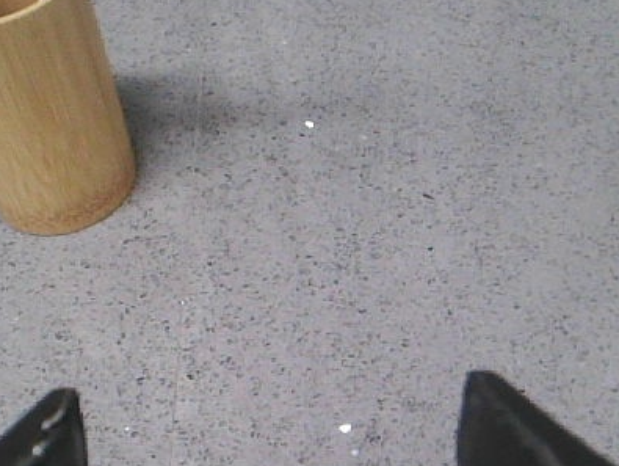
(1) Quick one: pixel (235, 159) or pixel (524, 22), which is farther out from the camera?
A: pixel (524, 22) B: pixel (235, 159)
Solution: A
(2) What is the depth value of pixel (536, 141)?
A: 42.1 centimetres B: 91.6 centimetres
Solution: A
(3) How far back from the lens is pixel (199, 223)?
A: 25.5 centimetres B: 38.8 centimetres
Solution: B
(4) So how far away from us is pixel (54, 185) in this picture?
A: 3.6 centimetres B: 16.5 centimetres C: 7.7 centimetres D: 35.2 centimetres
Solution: D
